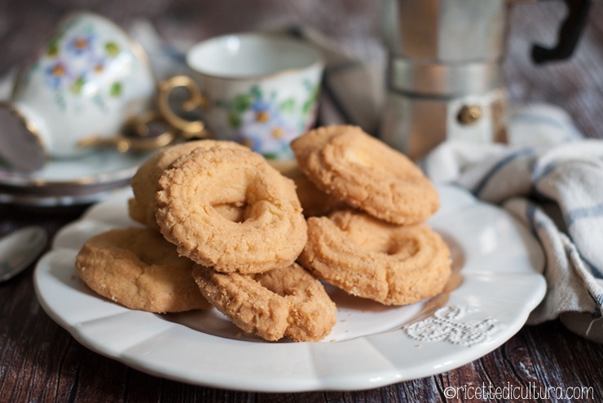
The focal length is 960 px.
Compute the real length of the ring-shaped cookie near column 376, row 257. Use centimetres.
About 6.0 centimetres, I think.

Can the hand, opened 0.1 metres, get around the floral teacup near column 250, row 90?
yes

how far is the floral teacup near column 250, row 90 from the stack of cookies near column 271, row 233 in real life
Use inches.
Looks like 6.4 inches.

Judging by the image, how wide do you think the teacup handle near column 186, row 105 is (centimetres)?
Probably around 2.6 centimetres.

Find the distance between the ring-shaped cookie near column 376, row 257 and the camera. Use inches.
Maybe 15.7 inches.

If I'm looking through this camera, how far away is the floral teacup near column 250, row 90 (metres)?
About 0.524 metres.

